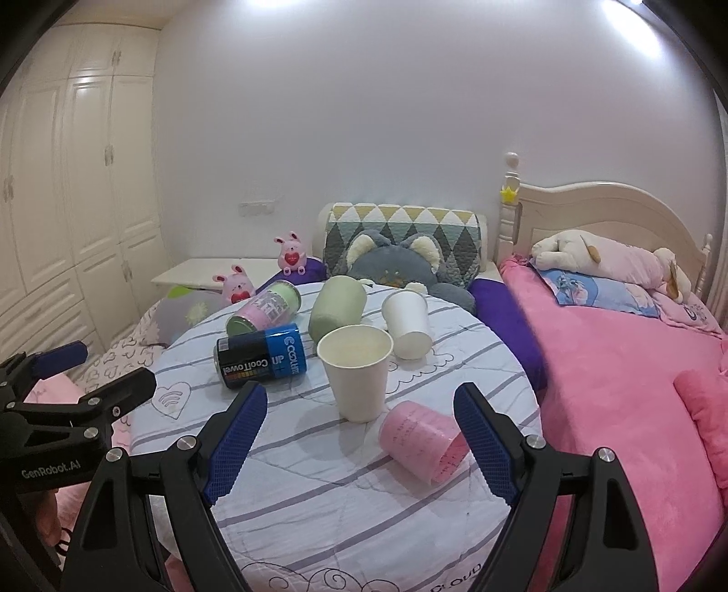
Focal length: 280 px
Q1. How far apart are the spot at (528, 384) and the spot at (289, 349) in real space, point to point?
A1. 31.5 cm

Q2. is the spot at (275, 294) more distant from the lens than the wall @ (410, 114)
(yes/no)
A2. No

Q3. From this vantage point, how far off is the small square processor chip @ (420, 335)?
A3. I can't find the small square processor chip in this picture.

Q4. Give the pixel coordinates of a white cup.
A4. (357, 371)

